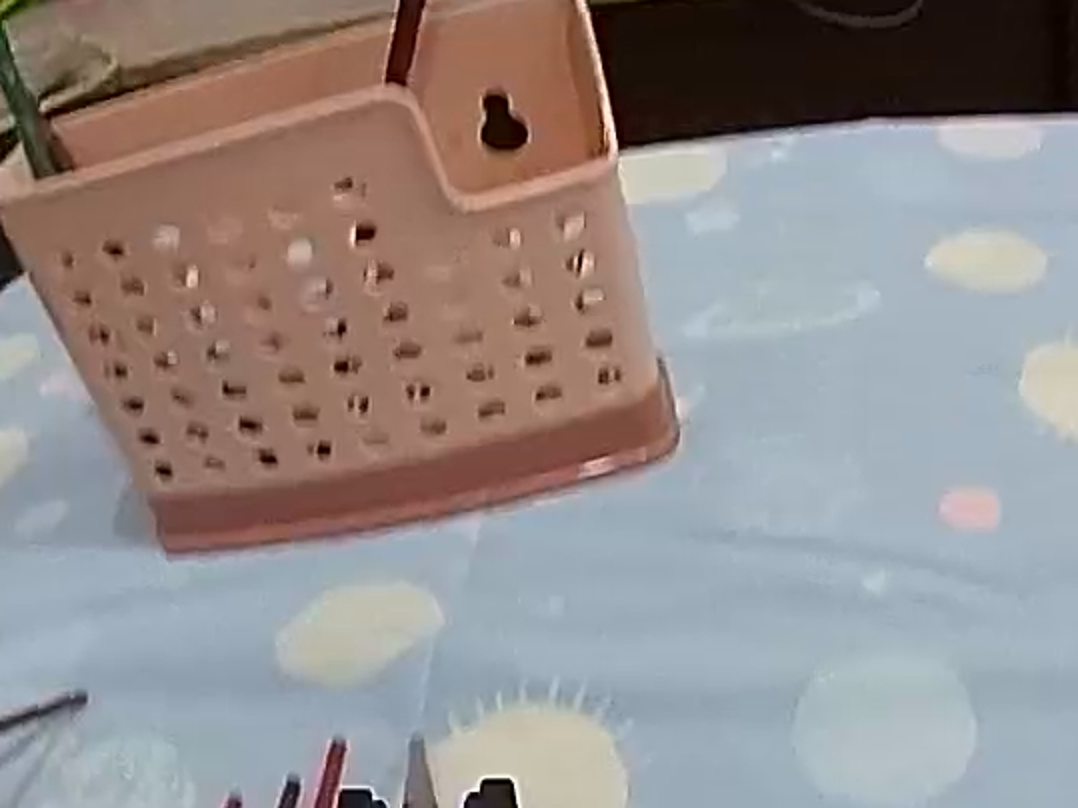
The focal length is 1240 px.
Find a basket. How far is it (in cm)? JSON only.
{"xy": [339, 303], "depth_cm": 36.4}
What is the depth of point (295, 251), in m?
0.355
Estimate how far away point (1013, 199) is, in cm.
46.6
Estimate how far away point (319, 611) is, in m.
0.392
